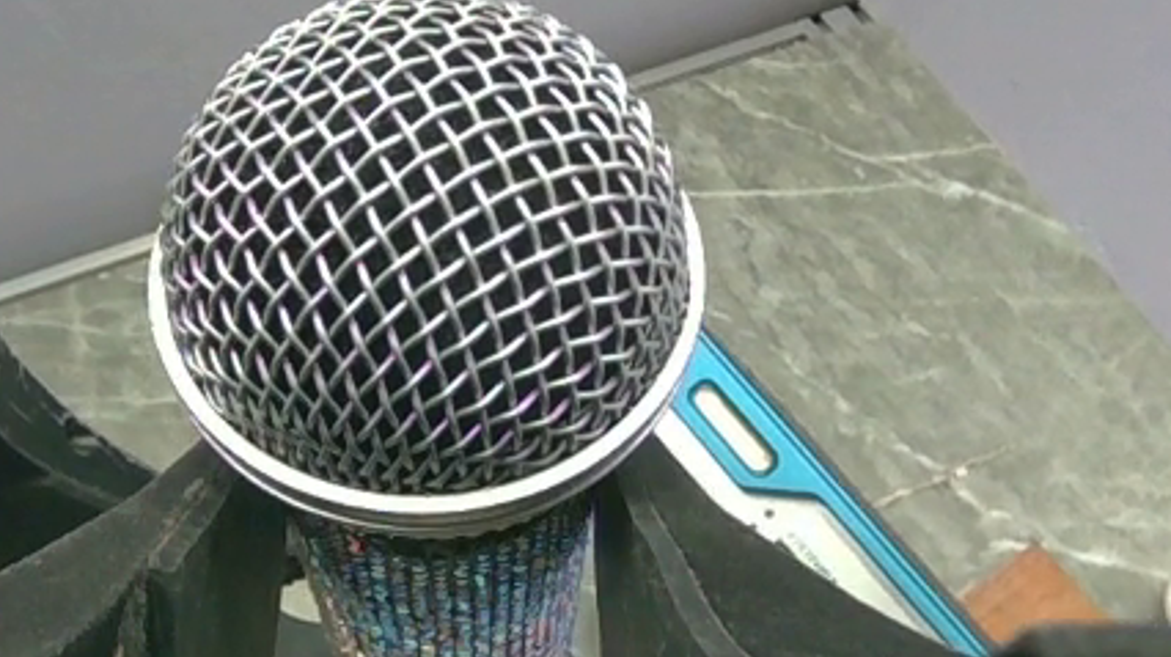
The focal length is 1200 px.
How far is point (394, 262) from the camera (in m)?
0.10
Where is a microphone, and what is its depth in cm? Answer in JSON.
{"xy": [427, 273], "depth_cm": 9.9}
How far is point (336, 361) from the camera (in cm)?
10.1
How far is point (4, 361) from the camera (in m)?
0.22
